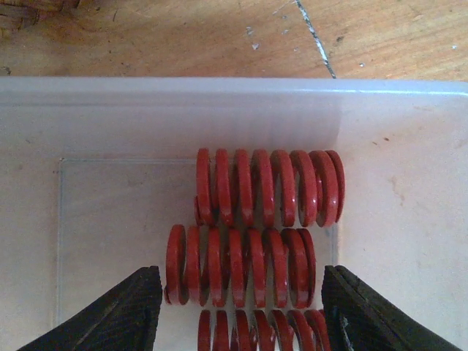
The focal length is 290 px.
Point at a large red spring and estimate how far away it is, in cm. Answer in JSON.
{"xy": [254, 177], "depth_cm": 10.8}
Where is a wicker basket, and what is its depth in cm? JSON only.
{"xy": [15, 18], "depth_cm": 11.8}
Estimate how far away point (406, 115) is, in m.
0.129
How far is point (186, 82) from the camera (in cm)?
12.4
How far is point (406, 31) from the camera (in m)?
0.130
